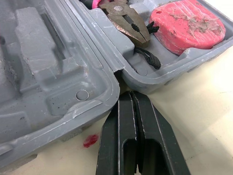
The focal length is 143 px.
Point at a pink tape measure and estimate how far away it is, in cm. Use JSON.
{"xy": [187, 20], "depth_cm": 11.6}
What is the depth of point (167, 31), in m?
0.114
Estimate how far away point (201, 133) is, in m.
0.100
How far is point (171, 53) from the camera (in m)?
0.121
